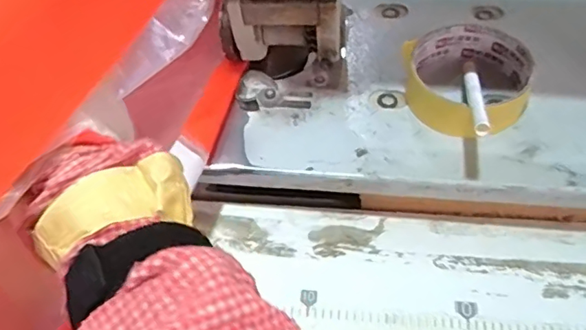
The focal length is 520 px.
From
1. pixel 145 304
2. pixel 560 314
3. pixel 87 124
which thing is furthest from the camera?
pixel 560 314

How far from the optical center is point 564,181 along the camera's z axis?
1.055 ft

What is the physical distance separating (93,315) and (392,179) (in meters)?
0.200

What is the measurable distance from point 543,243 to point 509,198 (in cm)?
5.3

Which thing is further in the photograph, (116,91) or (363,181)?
(363,181)

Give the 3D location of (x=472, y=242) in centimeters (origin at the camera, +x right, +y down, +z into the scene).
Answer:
(12.4, 5.3, 36.0)

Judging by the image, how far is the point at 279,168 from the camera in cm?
34.4

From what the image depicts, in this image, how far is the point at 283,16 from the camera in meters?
0.334

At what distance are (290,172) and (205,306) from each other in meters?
0.172

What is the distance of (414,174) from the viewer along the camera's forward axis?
0.333 meters

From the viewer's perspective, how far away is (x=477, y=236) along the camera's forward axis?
0.363m

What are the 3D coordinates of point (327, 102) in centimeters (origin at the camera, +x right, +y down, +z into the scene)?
(2.5, -4.5, 37.5)

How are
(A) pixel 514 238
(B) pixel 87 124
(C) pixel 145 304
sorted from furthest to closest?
(A) pixel 514 238 → (B) pixel 87 124 → (C) pixel 145 304

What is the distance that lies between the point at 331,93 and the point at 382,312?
15.6 cm

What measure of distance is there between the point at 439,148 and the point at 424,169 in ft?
0.067

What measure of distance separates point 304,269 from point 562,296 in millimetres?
167

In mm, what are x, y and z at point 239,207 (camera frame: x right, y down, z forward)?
(-40, 31, 388)

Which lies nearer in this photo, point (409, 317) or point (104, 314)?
point (104, 314)

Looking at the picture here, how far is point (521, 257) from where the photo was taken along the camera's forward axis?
35.1 centimetres

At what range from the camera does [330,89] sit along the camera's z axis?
0.381 metres

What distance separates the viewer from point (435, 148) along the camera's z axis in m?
0.344

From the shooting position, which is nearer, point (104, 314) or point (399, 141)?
point (104, 314)

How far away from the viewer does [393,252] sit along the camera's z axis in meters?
0.360
